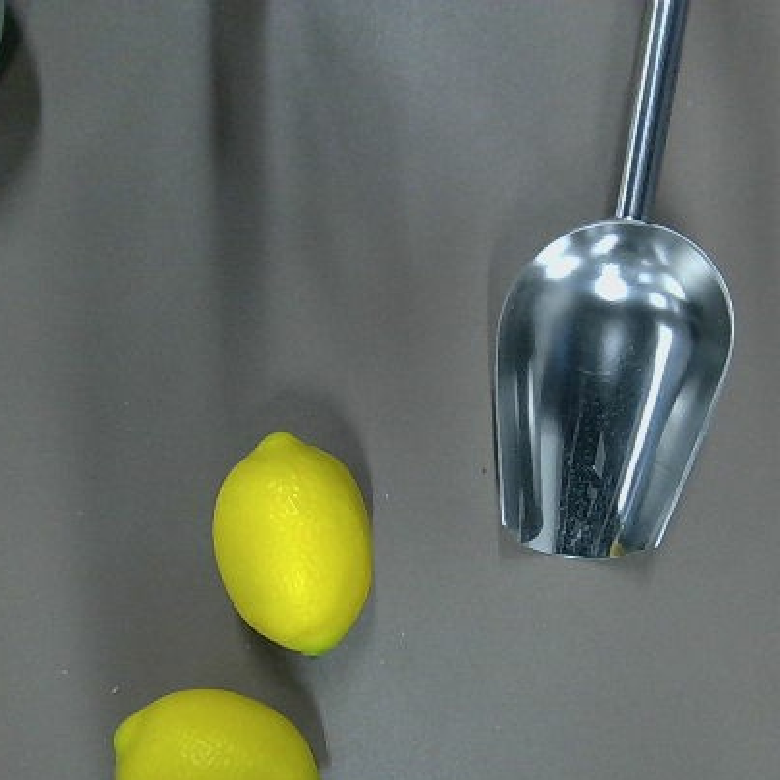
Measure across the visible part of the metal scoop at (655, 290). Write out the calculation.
True size ~ 8.4 cm
Opposite edges: (539, 252), (732, 316)
Size in pixels = sqrt((732 - 539)**2 + (316 - 252)**2) = 203 px
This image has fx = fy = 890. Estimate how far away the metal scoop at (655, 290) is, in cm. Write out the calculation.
Distance from the camera = focal length * true size / size in pixels = 890 * 8.4 / 203 = 36.8 cm
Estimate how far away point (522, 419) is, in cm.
38.9
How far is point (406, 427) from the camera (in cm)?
40.8
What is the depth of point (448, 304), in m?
0.406
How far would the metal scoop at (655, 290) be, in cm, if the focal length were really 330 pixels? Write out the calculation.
Distance from the camera = focal length * true size / size in pixels = 330 * 8.4 / 203 = 13.7 cm
